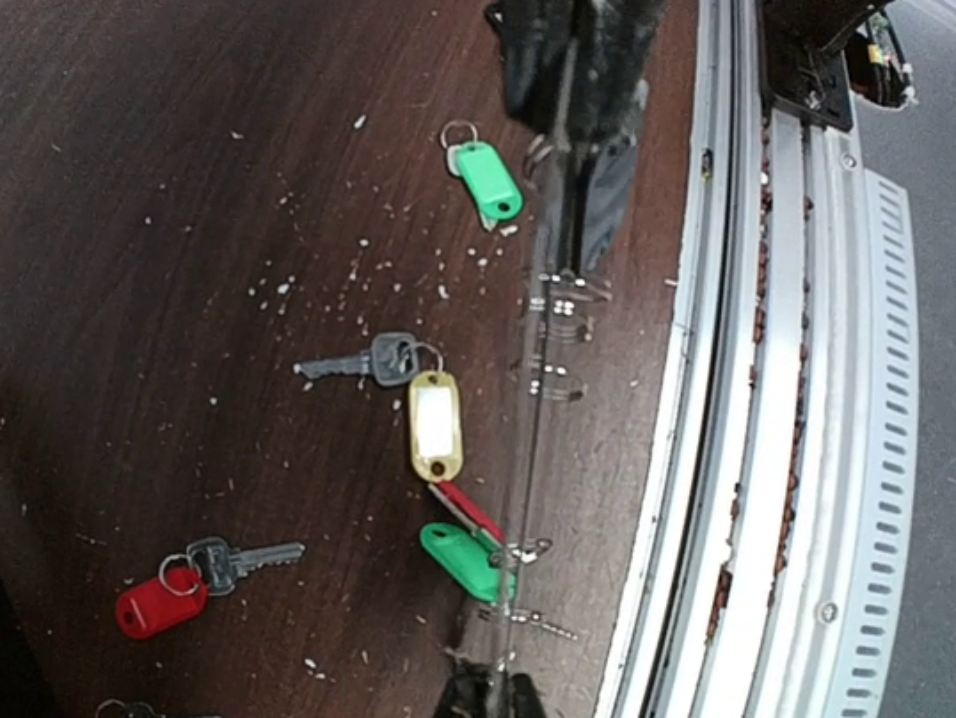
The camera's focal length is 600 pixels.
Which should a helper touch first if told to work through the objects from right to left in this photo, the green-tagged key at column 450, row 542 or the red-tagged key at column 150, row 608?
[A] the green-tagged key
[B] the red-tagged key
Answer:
A
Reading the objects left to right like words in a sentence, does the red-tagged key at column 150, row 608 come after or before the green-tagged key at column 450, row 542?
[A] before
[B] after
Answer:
A
